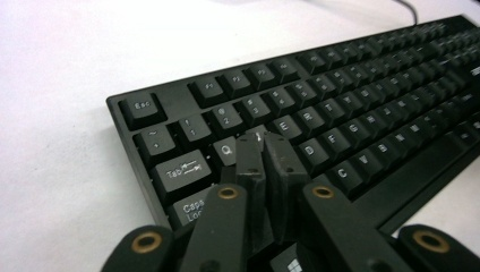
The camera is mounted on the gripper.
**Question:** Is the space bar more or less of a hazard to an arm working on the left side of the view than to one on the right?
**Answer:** less

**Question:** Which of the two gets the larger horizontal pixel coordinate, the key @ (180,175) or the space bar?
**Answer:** the space bar

